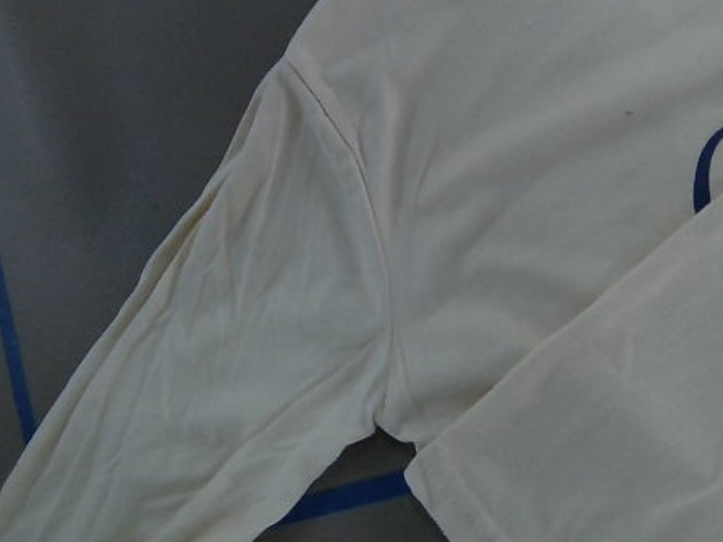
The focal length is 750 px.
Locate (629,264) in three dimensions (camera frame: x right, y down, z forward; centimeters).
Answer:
(9.7, -0.2, 27.0)

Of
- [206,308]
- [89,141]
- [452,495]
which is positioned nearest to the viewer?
[452,495]

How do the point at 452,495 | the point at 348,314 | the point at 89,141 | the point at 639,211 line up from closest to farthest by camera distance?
the point at 639,211 → the point at 452,495 → the point at 348,314 → the point at 89,141

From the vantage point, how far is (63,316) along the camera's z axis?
37.3cm

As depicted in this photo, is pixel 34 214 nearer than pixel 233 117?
No

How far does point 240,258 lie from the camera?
33.5cm

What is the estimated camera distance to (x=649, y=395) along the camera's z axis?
260 millimetres

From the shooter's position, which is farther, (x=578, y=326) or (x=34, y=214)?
(x=34, y=214)

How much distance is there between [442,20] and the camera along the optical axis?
304 millimetres

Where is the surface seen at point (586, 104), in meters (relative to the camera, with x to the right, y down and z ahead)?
(0.085, -0.063, 0.280)

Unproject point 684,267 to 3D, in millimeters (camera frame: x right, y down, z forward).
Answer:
(112, -1, 258)

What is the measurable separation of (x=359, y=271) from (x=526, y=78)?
102 millimetres

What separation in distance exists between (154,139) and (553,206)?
0.191 metres

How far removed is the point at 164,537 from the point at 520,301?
0.192m

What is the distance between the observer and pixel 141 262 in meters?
0.357

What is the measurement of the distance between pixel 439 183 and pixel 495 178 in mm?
23

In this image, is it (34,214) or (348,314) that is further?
(34,214)

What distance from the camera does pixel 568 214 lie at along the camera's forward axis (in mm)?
280

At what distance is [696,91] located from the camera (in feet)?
0.870

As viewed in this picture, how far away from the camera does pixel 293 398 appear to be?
32.1cm

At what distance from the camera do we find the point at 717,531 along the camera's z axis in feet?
0.818

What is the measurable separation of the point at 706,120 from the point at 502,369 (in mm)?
116

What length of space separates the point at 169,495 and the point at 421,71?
0.218 metres
